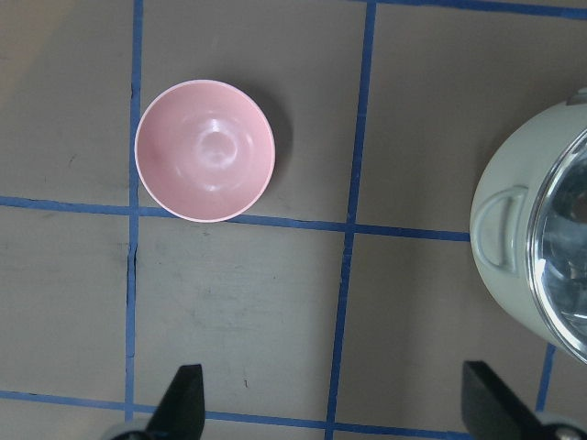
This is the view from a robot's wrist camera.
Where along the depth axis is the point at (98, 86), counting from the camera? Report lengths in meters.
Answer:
0.449 m
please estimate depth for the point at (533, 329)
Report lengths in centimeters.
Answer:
36.8 cm
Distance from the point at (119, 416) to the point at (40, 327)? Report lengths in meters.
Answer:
0.140 m
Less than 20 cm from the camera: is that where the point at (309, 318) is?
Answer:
no
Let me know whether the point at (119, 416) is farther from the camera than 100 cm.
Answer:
no
